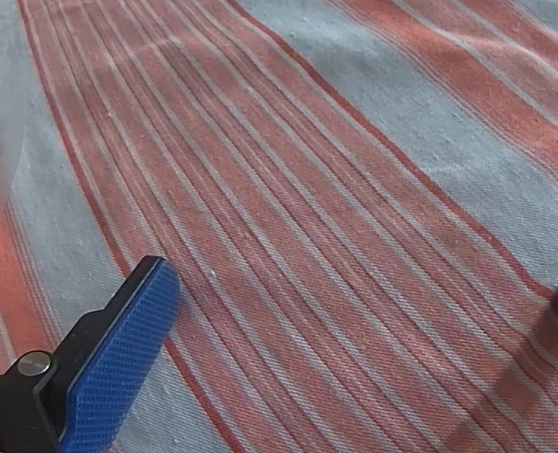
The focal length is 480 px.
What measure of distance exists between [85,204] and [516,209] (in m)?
0.126

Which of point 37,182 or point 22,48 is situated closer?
point 37,182

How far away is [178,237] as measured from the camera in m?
0.132

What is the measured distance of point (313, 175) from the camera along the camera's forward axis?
13.3cm

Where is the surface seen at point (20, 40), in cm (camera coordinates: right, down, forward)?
(-12.4, -7.7, 18.7)

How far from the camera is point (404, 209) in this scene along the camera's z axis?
0.407ft

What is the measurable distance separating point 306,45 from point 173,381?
114 mm

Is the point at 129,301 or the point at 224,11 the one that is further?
the point at 224,11

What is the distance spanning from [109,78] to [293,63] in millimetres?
70

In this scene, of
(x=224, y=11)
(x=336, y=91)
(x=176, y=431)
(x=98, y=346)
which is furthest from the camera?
(x=224, y=11)

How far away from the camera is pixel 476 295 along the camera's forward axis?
0.363 ft

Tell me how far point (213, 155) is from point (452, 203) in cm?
7.1

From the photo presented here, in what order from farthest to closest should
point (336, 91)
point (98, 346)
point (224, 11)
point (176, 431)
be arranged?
point (224, 11)
point (336, 91)
point (176, 431)
point (98, 346)

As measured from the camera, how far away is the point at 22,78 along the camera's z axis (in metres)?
0.175

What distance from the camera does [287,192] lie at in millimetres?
132

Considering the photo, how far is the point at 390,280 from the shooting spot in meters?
0.117

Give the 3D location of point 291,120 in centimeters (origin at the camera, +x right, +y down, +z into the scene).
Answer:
(0.3, -3.2, 14.3)

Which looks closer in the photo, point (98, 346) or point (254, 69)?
point (98, 346)

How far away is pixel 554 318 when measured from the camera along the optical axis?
10.4 centimetres

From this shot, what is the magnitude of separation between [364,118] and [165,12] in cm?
9.8

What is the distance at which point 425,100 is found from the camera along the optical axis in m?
0.138

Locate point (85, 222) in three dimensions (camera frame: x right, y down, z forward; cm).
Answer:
(-5.9, 0.1, 13.9)

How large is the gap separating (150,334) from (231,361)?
21 millimetres
